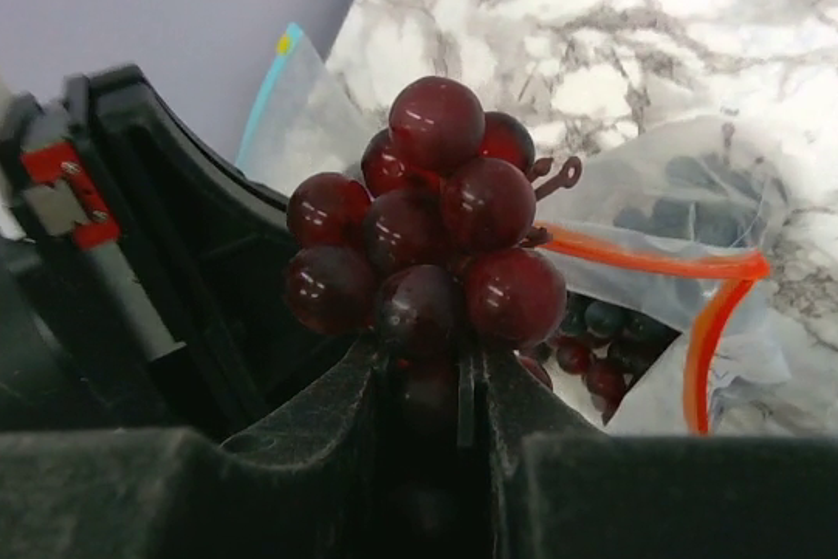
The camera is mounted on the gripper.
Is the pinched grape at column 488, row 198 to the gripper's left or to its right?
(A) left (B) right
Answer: (B) right
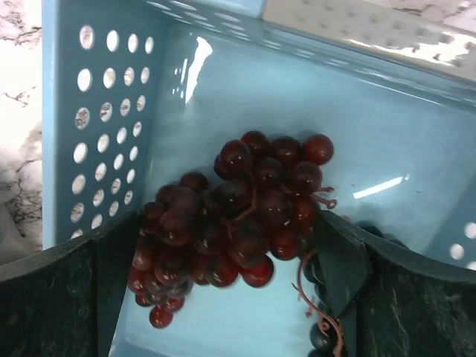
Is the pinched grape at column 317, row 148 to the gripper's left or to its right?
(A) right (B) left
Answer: (A) right
